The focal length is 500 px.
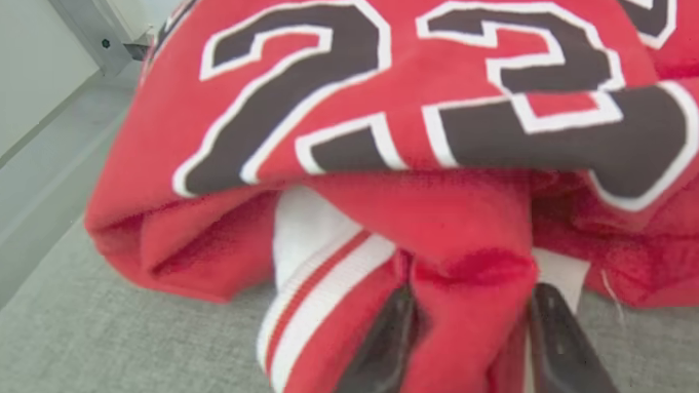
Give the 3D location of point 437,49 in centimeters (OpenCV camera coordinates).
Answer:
(1.8, -3.0, 10.5)

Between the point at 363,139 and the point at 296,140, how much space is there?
1.3 cm

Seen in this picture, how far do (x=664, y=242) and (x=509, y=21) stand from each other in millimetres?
61

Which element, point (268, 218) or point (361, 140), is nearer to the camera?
point (361, 140)

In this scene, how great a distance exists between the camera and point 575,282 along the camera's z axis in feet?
0.346

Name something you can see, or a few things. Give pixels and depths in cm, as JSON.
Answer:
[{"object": "garment", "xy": [466, 101], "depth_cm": 8.6}]

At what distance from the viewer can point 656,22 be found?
0.412ft

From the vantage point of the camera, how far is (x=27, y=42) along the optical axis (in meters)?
0.721

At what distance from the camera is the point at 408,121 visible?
85mm

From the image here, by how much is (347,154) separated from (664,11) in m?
0.102

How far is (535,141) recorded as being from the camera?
3.07 inches

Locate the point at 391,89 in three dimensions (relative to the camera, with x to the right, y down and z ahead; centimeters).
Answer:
(0.8, -1.9, 9.4)

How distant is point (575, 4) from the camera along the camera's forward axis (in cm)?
12.1

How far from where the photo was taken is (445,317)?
3.40 inches

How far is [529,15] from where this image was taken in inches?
4.66

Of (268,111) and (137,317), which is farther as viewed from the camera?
(137,317)

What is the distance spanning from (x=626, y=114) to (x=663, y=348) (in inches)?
2.16

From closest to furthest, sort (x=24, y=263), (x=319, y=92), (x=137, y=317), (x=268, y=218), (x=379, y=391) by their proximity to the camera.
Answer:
(x=379, y=391)
(x=319, y=92)
(x=268, y=218)
(x=137, y=317)
(x=24, y=263)
